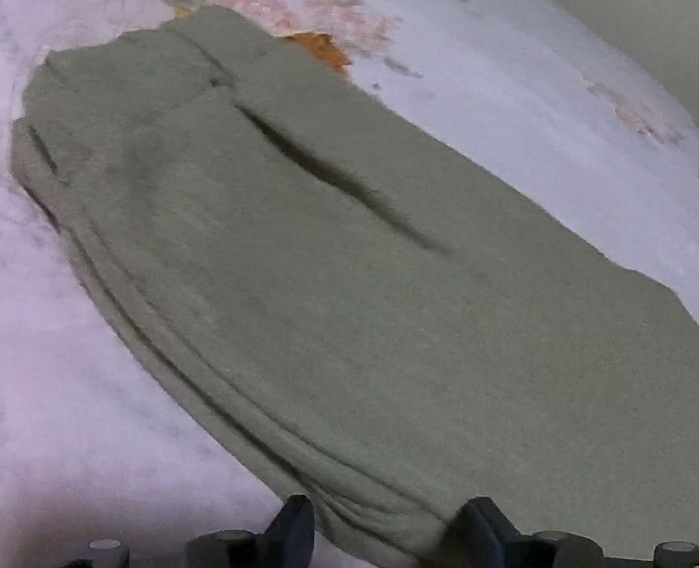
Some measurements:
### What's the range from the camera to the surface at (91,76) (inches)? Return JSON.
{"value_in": 7.2}

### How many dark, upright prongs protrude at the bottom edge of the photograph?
There are two dark, upright prongs at the bottom edge.

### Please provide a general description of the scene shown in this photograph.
A folded grey-green garment lies across a pale fabric surface decorated with a floral pattern. The garment has several creases and layered folds, and a plain area is visible in the upper right corner.

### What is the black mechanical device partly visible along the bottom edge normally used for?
It is normally used for grasping and holding objects.

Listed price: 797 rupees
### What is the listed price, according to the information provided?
The listed price is 797 rupees.

